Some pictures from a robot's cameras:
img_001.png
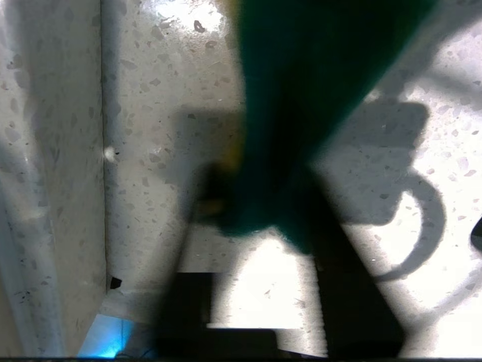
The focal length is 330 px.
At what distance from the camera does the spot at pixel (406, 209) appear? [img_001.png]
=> 0.148 m
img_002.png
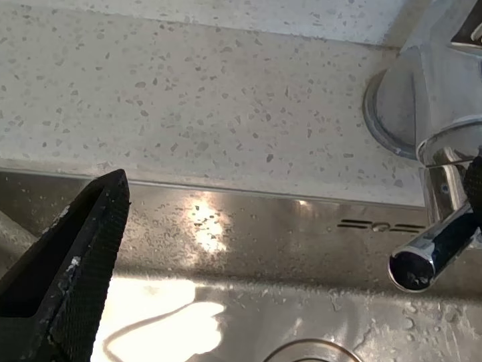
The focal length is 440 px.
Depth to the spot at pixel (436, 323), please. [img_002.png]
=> 0.397 m
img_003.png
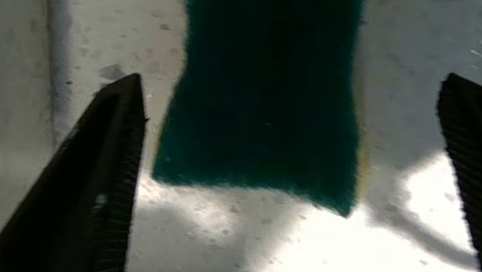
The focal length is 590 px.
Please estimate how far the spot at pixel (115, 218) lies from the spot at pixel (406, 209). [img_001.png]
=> 0.136 m
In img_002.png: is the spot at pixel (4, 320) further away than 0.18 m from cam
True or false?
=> False
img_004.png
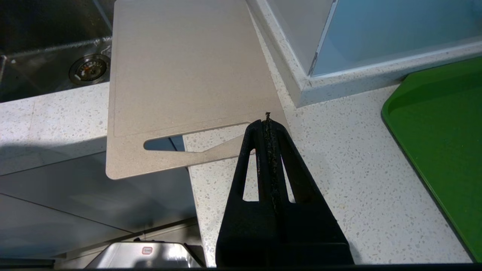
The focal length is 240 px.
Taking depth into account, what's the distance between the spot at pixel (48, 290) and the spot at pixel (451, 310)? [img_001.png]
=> 0.197 m
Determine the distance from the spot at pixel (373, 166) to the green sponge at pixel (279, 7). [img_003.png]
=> 0.066 m
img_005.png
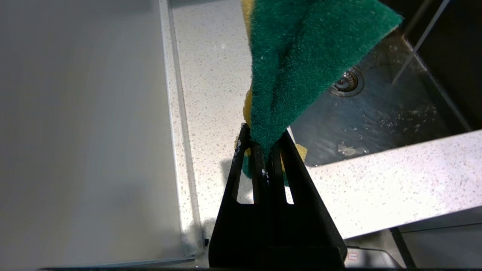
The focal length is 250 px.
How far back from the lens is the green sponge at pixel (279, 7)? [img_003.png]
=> 0.148 m
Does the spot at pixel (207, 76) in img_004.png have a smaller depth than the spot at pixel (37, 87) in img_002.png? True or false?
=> False
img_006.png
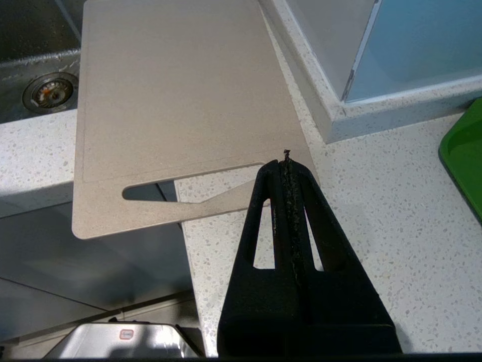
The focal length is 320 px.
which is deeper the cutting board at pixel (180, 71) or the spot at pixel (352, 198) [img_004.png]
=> The cutting board at pixel (180, 71)
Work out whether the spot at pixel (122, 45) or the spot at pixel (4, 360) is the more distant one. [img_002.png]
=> The spot at pixel (122, 45)
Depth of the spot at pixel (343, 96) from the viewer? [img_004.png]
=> 0.360 m
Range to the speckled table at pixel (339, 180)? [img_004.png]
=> 0.301 m
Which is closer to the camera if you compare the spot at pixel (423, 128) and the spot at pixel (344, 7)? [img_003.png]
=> The spot at pixel (344, 7)
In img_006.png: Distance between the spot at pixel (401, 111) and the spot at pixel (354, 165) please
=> 0.075 m
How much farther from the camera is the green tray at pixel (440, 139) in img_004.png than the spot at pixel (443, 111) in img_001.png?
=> 0.203 m
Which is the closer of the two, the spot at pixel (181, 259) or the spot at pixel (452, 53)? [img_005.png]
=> The spot at pixel (181, 259)
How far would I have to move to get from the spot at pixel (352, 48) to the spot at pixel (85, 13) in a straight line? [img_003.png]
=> 0.085 m
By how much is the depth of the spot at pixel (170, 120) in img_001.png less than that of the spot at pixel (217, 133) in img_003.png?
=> 0.031 m
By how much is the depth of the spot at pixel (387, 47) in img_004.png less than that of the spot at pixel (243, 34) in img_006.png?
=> 0.112 m
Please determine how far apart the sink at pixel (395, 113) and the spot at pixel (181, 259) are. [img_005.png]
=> 0.645 m
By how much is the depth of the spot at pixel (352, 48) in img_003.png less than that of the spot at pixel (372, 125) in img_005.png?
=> 0.484 m
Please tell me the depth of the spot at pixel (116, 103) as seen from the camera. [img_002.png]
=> 0.226 m
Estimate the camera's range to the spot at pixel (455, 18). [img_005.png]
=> 0.603 m
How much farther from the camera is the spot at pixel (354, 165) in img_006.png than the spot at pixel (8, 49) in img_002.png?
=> 0.112 m
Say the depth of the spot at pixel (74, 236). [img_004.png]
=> 0.781 m
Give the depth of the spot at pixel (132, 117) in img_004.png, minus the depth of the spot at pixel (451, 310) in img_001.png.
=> 0.167 m
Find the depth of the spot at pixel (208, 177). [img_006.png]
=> 0.337 m
